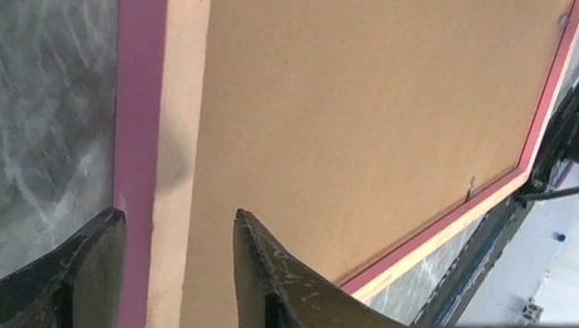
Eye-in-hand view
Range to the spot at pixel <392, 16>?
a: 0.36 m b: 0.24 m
b
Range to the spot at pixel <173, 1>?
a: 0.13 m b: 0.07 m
a
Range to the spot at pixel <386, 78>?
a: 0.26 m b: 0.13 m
a
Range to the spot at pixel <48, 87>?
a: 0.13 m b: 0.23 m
a
